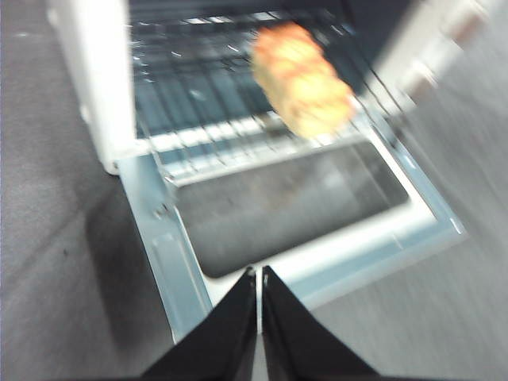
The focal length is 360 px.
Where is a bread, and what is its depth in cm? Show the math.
Pixel: (300, 83)
Edges: (269, 101), (325, 59)
Size in pixels = √((325 − 269)² + (101 − 59)²) = 70 px
Physical size ≈ 5.9 cm
Distance from the camera = focal length × physical size / size in pixels = 360 × 5.9 / 70 = 30.3 cm
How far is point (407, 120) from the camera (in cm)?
48.4
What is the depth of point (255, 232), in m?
0.341
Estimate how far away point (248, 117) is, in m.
0.354
